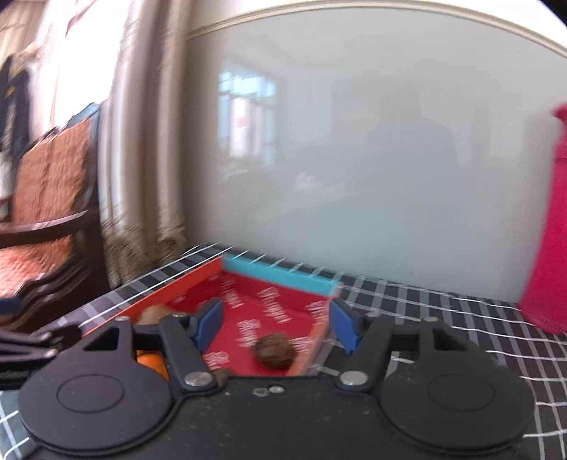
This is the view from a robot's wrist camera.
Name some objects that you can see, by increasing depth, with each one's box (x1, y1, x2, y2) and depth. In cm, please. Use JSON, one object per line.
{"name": "brown round fruit", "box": [135, 304, 175, 325], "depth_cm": 22.0}
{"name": "brown round fruit", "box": [253, 333, 297, 370], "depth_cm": 23.7}
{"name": "red cardboard box", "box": [116, 256, 339, 376], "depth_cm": 35.2}

